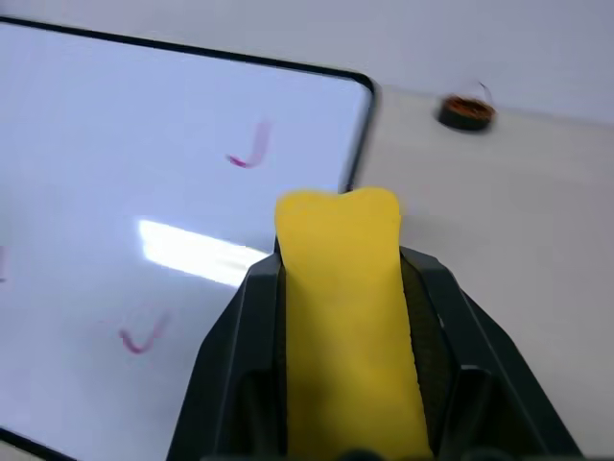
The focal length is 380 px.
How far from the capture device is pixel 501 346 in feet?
0.217

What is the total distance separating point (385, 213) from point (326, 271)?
0.97 inches

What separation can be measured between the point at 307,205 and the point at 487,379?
5.9cm

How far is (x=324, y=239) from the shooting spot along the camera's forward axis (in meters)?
0.095

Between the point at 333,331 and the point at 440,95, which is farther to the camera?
the point at 440,95

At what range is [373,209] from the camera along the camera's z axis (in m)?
0.102

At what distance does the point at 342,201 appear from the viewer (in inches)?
4.06

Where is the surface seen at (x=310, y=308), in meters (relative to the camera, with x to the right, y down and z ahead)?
(0.002, 0.018, 0.085)

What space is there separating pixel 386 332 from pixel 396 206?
37 millimetres

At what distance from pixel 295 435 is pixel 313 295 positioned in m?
0.029

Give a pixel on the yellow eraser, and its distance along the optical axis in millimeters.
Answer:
(347, 318), 84 millimeters

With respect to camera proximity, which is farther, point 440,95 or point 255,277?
point 440,95

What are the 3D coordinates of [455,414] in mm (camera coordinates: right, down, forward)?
(27, 32, 65)

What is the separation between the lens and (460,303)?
0.241ft

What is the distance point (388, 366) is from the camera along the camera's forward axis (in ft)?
0.258

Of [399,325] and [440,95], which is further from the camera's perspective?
[440,95]

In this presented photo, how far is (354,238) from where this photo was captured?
96 mm

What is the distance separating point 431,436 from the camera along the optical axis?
2.84 inches
